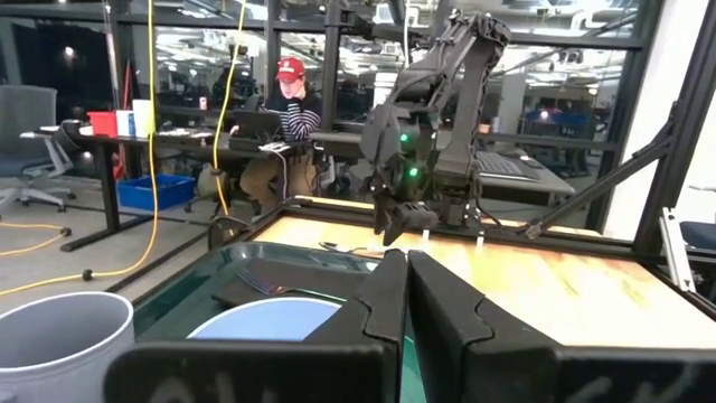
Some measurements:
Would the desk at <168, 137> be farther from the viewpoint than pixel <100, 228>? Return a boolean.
false
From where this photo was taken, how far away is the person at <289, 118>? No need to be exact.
Close to 2.2m.
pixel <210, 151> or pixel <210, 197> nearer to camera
Pixel <210, 151>, I think.
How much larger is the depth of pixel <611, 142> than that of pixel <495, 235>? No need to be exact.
by 2.4m
